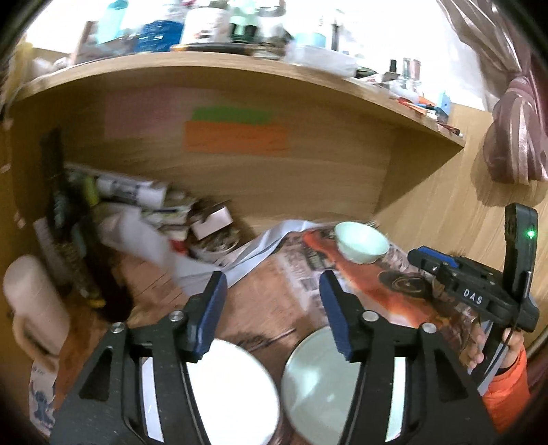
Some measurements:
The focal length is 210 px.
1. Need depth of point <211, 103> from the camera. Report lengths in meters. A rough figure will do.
0.33m
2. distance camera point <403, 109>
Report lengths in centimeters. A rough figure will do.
21cm
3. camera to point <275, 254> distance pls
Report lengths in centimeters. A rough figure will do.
45cm
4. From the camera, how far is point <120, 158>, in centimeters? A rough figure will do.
32cm
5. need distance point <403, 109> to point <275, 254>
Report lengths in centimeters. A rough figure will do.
37cm
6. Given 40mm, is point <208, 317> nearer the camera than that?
no
